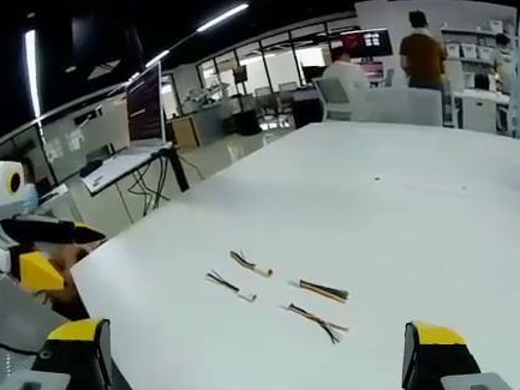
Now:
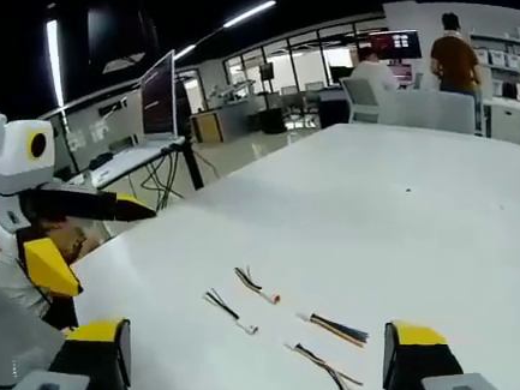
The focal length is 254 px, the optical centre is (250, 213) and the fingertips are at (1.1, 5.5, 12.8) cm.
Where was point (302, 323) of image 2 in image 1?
[293, 289]
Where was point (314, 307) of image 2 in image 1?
[301, 276]
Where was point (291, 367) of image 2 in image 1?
[285, 323]
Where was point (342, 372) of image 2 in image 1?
[331, 322]
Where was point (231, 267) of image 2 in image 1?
[226, 251]
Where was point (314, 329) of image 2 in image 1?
[304, 292]
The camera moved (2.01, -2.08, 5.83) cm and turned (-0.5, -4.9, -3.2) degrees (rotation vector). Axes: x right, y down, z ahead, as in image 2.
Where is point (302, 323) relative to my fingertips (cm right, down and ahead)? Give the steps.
In image 1: (293, 289)
Lens distortion: too large to triangulate
Depth by eye ≈ 25.4 cm
Right of the camera ≈ 5.6 cm
Down from the camera ≈ 11.9 cm
Offset = (right, down, depth) - fingertips = (5.6, 11.9, 25.4) - (1.1, 5.5, 12.8) = (4.5, 6.4, 12.6) cm
Would the fingertips close on that exact spot? no
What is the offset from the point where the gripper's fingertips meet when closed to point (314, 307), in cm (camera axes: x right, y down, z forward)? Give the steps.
In image 1: (301, 276)
Lens distortion: too large to triangulate
Depth by eye ≈ 26.9 cm
Right of the camera ≈ 7.3 cm
Down from the camera ≈ 10.7 cm
Offset = (right, down, depth) - fingertips = (7.3, 10.7, 26.9) - (1.1, 5.5, 12.8) = (6.2, 5.2, 14.1) cm
Would the fingertips close on that exact spot? no
